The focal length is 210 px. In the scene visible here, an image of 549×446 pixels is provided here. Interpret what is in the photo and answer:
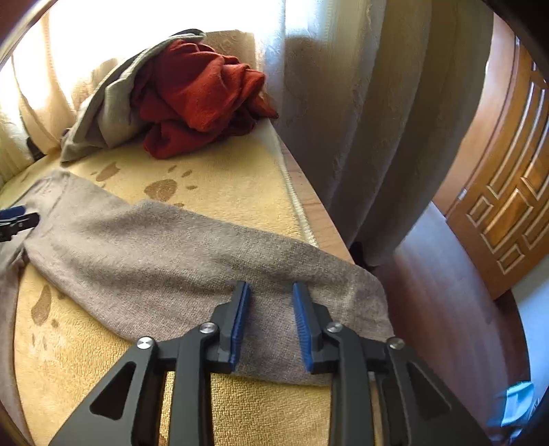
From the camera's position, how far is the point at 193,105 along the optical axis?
18.8 centimetres

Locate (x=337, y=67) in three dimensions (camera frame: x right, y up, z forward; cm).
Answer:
(12.8, 31.9, 29.7)

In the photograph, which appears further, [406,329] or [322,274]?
[406,329]

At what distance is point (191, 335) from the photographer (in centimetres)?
6.8

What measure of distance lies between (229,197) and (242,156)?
0.193 ft

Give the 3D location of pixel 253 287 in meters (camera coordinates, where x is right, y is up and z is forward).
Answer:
(-0.010, -0.029, 0.109)

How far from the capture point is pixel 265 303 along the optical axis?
10.5 cm

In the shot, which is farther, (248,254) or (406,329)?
(406,329)

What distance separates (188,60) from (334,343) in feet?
0.966

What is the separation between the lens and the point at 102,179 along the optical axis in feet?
0.594

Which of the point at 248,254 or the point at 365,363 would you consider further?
the point at 248,254

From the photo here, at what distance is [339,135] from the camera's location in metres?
0.408

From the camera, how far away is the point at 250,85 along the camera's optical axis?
0.193m

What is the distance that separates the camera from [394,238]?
27.16 inches

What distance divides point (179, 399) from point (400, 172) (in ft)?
2.149

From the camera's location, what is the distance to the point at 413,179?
520mm
